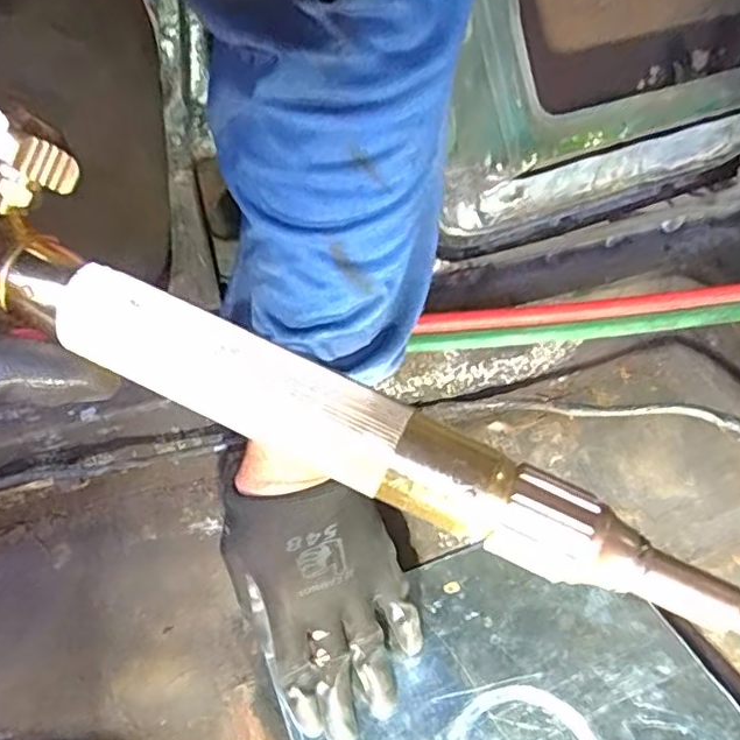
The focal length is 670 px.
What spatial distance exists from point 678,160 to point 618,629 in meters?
0.413

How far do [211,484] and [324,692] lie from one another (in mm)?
201

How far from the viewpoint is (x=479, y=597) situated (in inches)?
18.65

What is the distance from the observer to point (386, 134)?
31.5 cm

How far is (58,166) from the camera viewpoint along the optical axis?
0.649ft

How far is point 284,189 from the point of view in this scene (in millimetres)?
330

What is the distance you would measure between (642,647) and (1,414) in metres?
0.477

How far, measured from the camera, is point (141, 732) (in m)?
0.388

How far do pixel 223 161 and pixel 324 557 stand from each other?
8.87 inches

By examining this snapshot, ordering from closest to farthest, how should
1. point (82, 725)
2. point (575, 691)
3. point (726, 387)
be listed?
1. point (82, 725)
2. point (575, 691)
3. point (726, 387)

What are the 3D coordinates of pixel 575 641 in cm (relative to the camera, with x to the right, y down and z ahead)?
(14.2, 19.0, 44.1)

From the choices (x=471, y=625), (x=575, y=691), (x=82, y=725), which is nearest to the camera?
(x=82, y=725)

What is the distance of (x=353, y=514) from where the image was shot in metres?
0.428

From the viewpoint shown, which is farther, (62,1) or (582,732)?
(62,1)

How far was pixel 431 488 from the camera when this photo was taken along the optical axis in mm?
176

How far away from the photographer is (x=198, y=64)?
414 millimetres

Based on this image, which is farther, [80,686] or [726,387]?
[726,387]

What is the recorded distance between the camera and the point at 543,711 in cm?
40.5

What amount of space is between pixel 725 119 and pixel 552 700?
512 mm

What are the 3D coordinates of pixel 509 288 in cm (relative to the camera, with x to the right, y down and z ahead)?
(11.3, -5.9, 57.1)

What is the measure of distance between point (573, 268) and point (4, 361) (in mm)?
487

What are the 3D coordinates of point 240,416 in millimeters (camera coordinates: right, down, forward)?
(-37, 15, 190)
